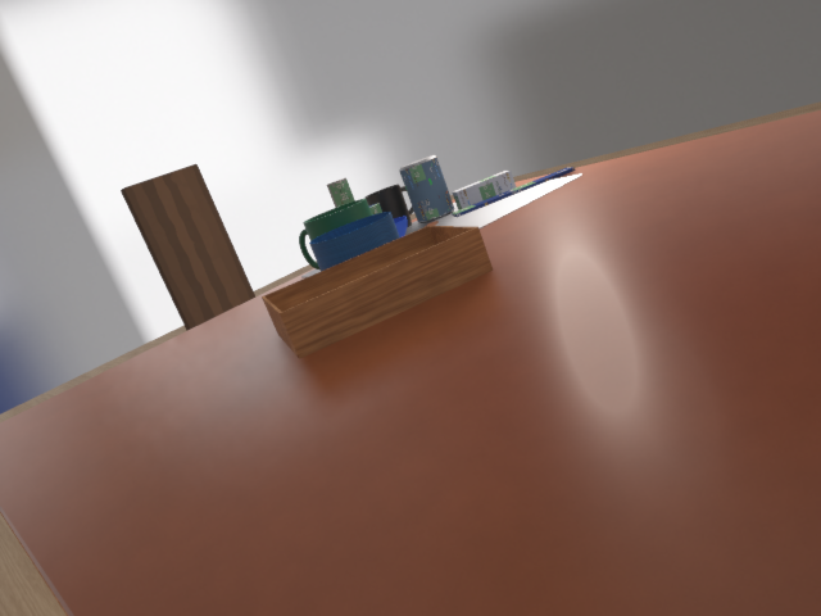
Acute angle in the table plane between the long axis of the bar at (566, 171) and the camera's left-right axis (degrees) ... 11 degrees
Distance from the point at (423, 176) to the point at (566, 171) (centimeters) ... 25.4 centimeters
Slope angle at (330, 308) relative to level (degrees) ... 90 degrees
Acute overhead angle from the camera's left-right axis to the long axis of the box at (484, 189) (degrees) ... 13 degrees
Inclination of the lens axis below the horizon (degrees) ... 14 degrees
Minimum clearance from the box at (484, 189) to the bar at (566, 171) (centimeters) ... 2.3 centimeters
